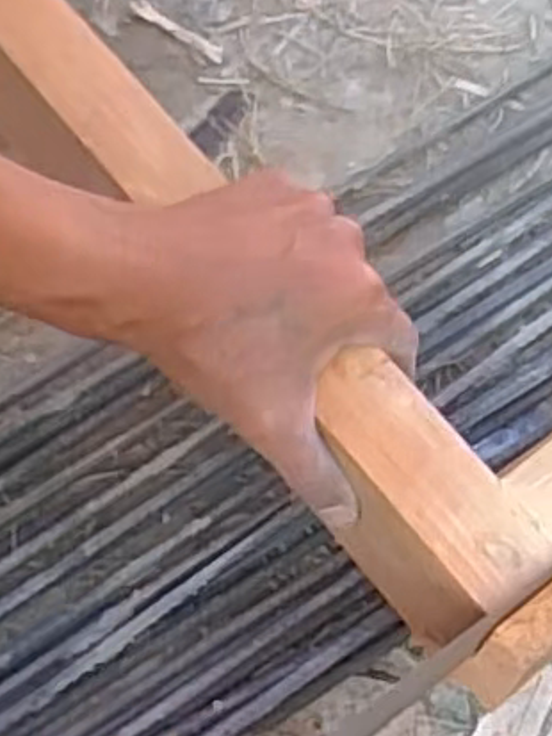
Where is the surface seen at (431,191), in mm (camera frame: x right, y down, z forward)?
(97, -109, 672)

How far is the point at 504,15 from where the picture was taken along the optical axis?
77.1 centimetres

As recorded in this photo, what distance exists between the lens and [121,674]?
1.806 ft

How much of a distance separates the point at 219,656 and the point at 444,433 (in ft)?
0.610

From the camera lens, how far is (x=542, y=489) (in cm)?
42.4

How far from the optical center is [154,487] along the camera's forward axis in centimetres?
57.9

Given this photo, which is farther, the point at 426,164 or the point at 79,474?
the point at 426,164

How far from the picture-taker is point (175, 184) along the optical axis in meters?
0.501

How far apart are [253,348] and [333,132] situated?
34.4 cm

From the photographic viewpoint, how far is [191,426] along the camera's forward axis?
23.59 inches

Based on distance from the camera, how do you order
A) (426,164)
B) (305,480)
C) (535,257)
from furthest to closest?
(426,164) → (535,257) → (305,480)

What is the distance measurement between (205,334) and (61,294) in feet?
0.182

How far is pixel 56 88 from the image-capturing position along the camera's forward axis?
52.9 cm

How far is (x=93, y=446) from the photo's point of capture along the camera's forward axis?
594 millimetres

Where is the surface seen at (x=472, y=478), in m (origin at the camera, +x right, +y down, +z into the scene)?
(0.079, 0.045, 0.429)

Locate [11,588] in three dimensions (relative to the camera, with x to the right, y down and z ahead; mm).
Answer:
(-131, 111, 557)

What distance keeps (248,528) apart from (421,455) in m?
0.151

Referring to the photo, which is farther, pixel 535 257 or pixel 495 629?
pixel 535 257

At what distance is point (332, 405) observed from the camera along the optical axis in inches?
17.37

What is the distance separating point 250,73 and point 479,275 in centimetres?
23.9

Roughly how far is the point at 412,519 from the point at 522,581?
0.162 ft

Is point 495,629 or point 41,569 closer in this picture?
point 495,629

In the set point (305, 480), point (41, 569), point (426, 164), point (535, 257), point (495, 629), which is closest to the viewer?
point (495, 629)
